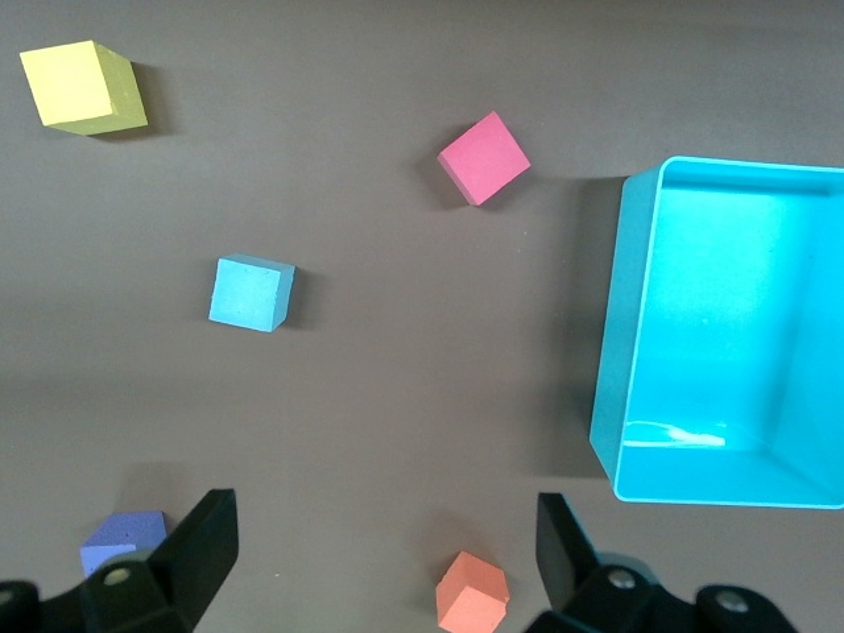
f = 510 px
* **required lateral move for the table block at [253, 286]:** left
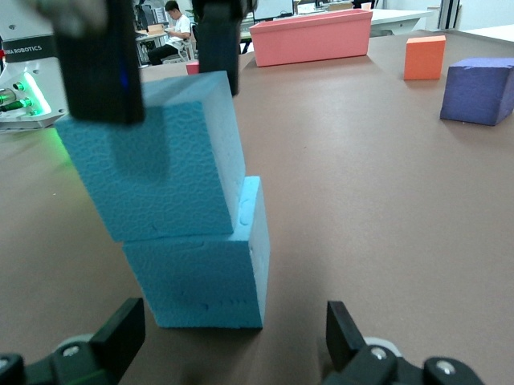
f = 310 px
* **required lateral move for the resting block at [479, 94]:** right
